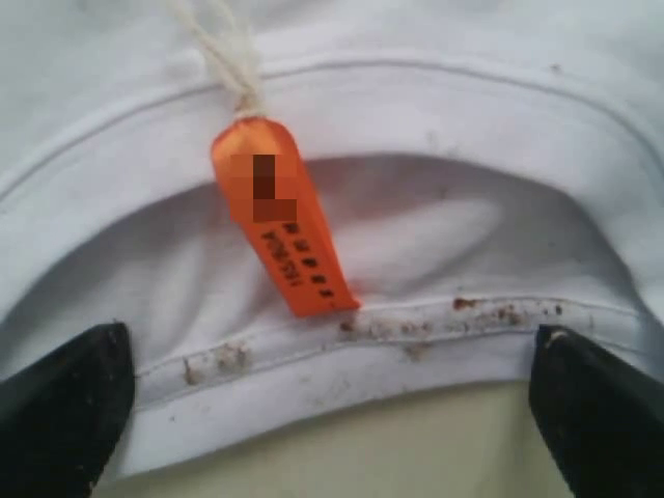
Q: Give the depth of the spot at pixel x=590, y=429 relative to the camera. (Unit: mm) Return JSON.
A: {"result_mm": 97}
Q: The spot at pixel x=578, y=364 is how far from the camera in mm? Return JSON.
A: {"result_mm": 100}
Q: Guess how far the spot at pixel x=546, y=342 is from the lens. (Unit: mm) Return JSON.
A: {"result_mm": 112}
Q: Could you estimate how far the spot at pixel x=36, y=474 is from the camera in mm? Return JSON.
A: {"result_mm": 84}
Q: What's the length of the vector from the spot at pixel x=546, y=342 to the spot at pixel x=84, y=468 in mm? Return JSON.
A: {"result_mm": 97}
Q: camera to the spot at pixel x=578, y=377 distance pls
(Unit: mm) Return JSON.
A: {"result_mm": 100}
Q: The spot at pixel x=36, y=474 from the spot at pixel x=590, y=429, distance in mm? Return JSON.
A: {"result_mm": 97}
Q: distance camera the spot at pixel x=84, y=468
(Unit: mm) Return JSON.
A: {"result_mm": 99}
